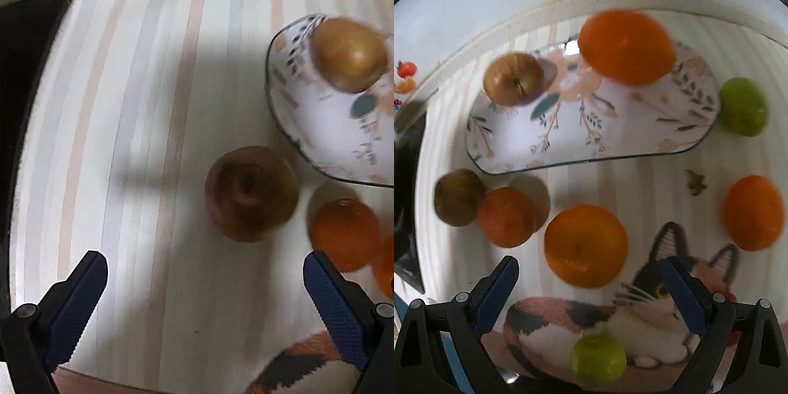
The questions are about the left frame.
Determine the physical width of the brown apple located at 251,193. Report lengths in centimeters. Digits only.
5.8

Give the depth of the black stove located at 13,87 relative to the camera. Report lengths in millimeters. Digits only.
219

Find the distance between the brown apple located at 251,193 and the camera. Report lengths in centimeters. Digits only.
15.3

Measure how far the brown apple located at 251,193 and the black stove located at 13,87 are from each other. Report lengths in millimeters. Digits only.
247

